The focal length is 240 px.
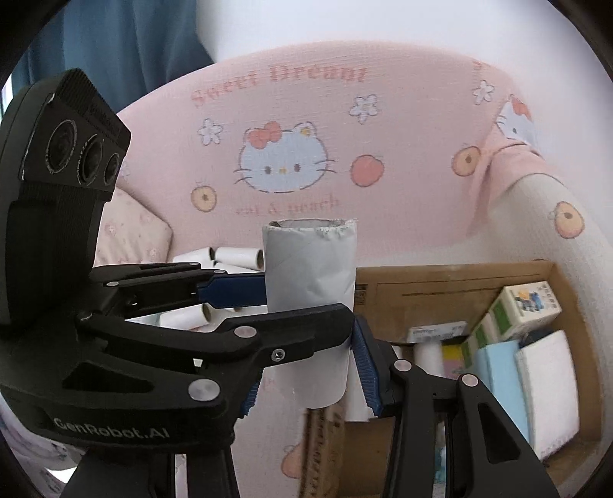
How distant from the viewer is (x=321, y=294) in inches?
4.16

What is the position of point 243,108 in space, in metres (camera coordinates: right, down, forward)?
(-0.120, -0.287, 0.382)

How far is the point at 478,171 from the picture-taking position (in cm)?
33.4

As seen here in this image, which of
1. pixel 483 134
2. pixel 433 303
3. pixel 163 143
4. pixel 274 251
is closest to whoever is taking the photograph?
pixel 274 251

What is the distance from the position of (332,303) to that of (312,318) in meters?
0.019

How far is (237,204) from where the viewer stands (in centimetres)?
51.7

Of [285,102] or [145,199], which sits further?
[145,199]

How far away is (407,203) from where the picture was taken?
16.57 inches

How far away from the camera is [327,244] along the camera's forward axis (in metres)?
0.100

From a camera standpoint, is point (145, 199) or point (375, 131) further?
point (145, 199)

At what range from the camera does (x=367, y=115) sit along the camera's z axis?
36.0cm

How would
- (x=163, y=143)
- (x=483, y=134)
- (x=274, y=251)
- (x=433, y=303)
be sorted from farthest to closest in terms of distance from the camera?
(x=163, y=143), (x=483, y=134), (x=433, y=303), (x=274, y=251)

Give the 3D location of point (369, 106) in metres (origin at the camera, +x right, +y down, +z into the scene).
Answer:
(0.115, -0.267, 0.349)

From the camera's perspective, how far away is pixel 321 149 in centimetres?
42.3

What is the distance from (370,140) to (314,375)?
1.333 ft

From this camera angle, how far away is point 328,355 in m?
0.111

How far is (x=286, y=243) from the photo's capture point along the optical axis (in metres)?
0.101

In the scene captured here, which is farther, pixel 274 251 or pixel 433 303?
pixel 433 303

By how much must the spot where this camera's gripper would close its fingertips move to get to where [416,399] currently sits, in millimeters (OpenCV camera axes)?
(34, 10, -70)

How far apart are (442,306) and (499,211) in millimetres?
304

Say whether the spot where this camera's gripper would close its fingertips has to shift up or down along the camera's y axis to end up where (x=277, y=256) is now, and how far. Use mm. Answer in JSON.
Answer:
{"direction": "up", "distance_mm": 36}

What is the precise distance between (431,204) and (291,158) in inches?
11.45

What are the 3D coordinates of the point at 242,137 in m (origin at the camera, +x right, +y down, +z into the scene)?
(-0.128, -0.242, 0.427)

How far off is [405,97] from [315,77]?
0.162 meters

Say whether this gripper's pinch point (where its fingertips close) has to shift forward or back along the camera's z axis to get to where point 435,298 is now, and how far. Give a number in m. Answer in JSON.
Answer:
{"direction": "forward", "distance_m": 0.072}

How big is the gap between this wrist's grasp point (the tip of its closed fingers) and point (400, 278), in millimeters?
109

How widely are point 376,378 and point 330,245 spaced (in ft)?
0.188
